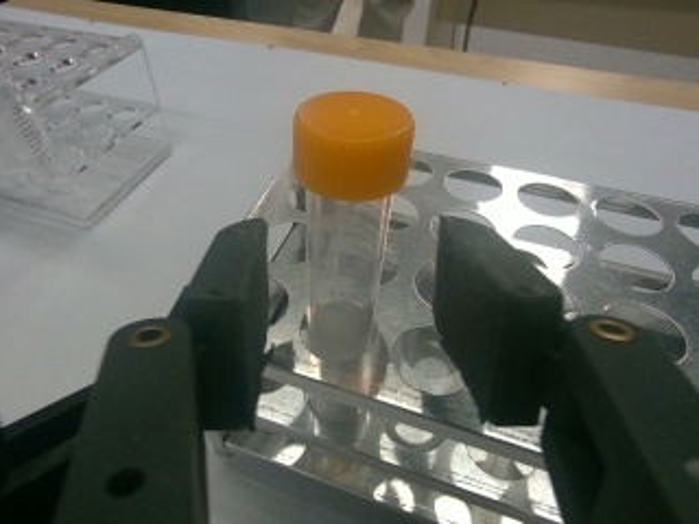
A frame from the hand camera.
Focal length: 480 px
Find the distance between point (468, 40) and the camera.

143.7cm

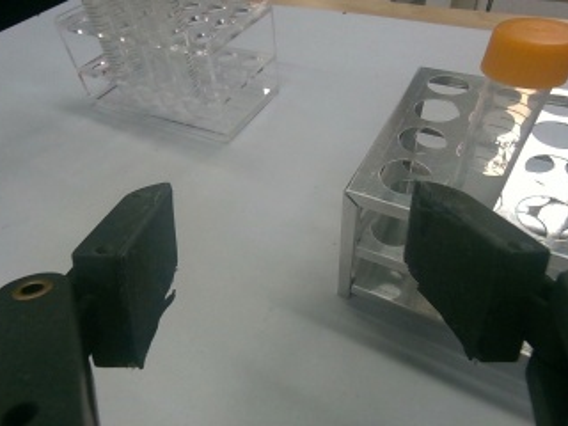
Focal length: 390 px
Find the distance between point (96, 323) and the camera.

7.1cm

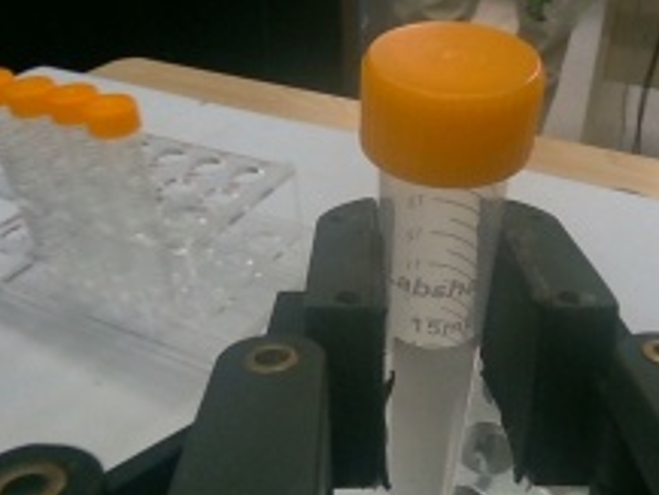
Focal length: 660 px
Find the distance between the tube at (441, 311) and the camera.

8.1cm

